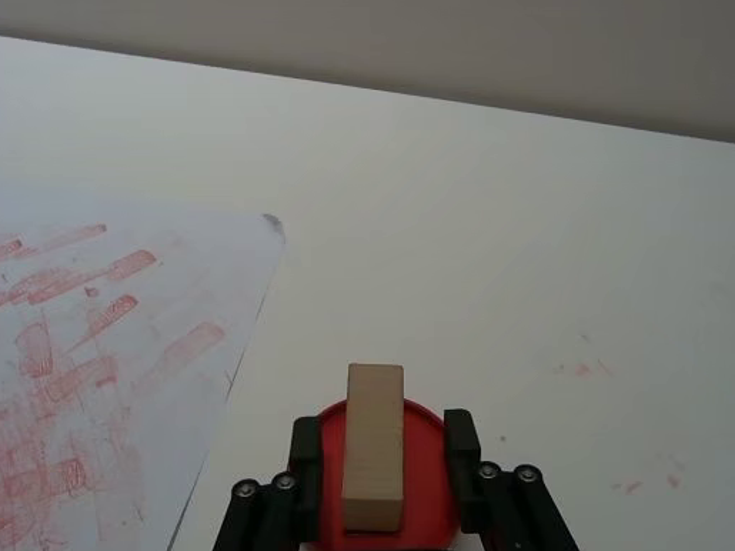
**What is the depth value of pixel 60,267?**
I'd say 24.9 cm.

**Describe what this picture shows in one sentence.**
A black gripper has its fingers on either side of a light wooden block above a round red object, on a white surface with a sheet of paper covered in red smudges to the left.

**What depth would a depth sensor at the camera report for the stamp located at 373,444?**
Around 15.7 cm.

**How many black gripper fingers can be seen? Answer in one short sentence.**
Two black gripper fingers can be seen.

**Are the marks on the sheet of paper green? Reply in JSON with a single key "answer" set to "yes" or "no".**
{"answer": "no"}

